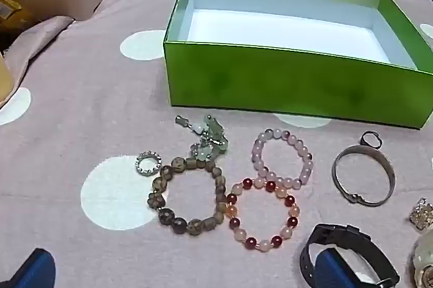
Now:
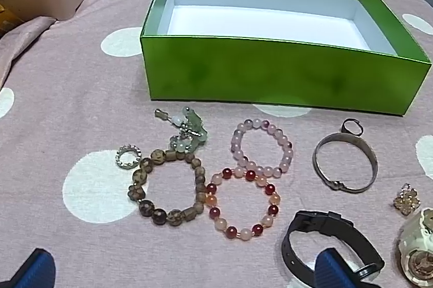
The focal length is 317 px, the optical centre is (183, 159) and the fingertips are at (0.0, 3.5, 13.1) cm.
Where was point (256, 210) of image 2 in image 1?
[276, 221]
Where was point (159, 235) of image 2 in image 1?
[178, 245]
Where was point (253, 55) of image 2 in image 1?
[274, 65]
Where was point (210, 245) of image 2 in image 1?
[229, 255]
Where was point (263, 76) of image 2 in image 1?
[284, 86]
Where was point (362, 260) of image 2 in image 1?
[378, 275]
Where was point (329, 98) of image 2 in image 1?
[348, 109]
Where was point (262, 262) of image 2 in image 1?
[280, 274]
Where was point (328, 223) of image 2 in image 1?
[346, 237]
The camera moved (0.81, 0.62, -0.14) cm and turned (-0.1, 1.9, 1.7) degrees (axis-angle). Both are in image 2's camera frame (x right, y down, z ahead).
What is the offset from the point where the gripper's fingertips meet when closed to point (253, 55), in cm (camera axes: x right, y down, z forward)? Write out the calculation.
In image 1: (274, 65)
Lens distortion: small
Without the rotation = (274, 65) rotated by (0.1, -1.9, -1.7) degrees = (260, 63)
Shift in y = 63 - 55 = 8 px, too small to triangulate
Depth by eye ~ 24.9 cm
Right of the camera ~ 5.8 cm
Down from the camera ~ -8.7 cm
Offset = (right, down, depth) - fingertips = (5.8, -8.7, 24.9) - (0.0, 3.5, 13.1) = (5.8, -12.2, 11.8) cm
Between the fingers? no
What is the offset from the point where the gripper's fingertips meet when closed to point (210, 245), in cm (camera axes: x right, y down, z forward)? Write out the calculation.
In image 1: (229, 255)
Lens distortion: too large to triangulate
Depth by eye ~ 21.6 cm
Right of the camera ~ 1.9 cm
Down from the camera ~ 6.0 cm
Offset = (right, down, depth) - fingertips = (1.9, 6.0, 21.6) - (0.0, 3.5, 13.1) = (1.9, 2.5, 8.5) cm
Between the fingers? no
